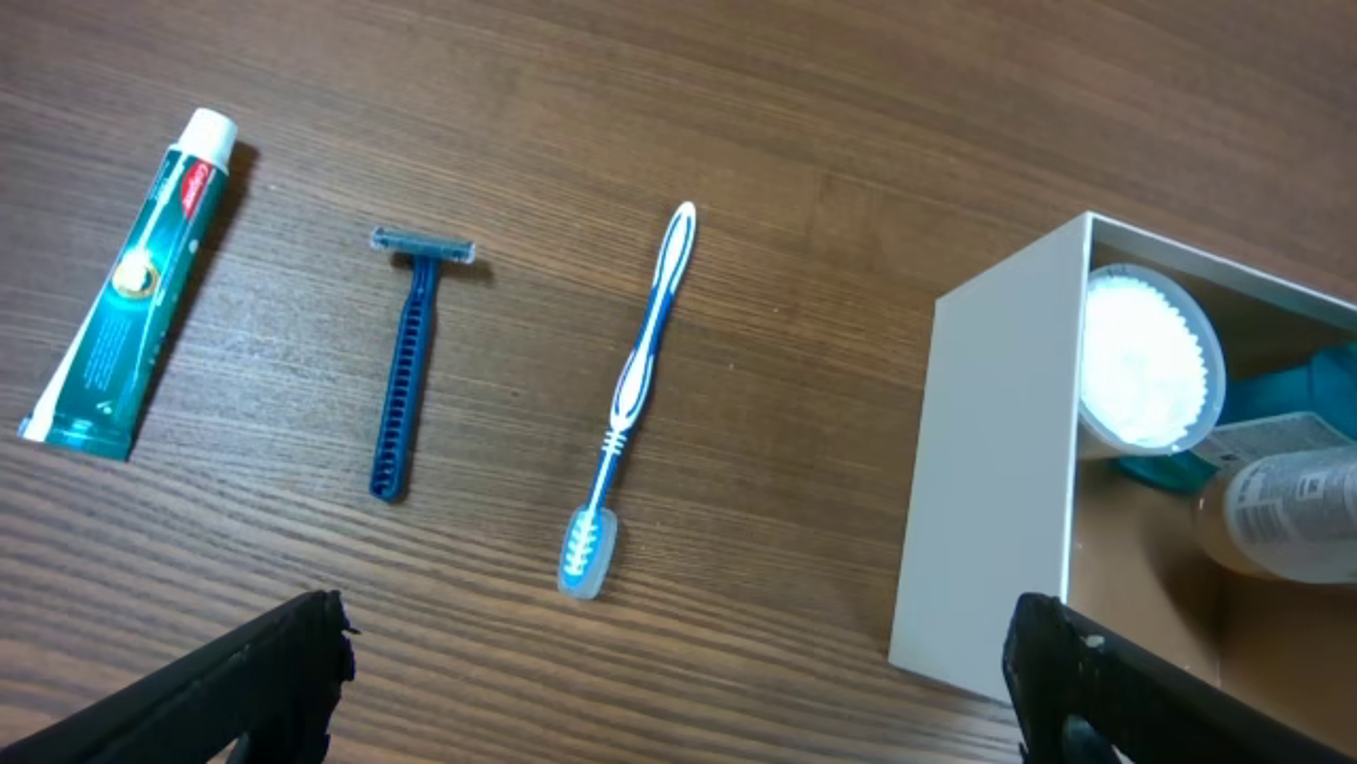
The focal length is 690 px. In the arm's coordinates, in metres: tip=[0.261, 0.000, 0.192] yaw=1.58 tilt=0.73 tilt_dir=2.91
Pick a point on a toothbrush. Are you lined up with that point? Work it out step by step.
Toothbrush: at (590, 531)
Spot straight below the gripper: (578, 581)
Gap right in the picture: about 0.003 m
Gap up in the picture: about 0.019 m
Picture right, in the arm's axes = (cos(yaw), sin(yaw)) = (cos(1.58), sin(1.58)) = (-0.009, 1.000)
Picture up, in the arm's axes = (-sin(yaw), cos(yaw)) = (-1.000, -0.009)
Move = gap right * picture right + gap up * picture up = 0.003 * (-0.009, 1.000) + 0.019 * (-1.000, -0.009) = (-0.019, 0.003) m
New position = tip + move = (0.261, 0.000) + (-0.019, 0.003) = (0.242, 0.003) m
Distance to move = sqrt((-0.019)^2 + 0.003^2) = 0.019 m
Lined up (within 0.02 m)? 0.019 < 0.02, so yes
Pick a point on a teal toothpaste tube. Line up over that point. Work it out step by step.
Teal toothpaste tube: at (87, 412)
Spot straight below the gripper: (578, 581)
Gap right in the picture: about -0.187 m
Gap up in the picture: about 0.060 m
Picture right, in the arm's axes = (cos(yaw), sin(yaw)) = (cos(1.58), sin(1.58)) = (-0.009, 1.000)
Picture up, in the arm's axes = (-sin(yaw), cos(yaw)) = (-1.000, -0.009)
Move = gap right * picture right + gap up * picture up = -0.187 * (-0.009, 1.000) + 0.060 * (-1.000, -0.009) = (-0.058, -0.188) m
New position = tip + move = (0.261, 0.000) + (-0.058, -0.188) = (0.203, -0.188) m
Distance to move = sqrt((-0.058)^2 + (-0.188)^2) = 0.197 m
Lined up to begin with (within 0.02 m)? 0.197 >= 0.02, so no
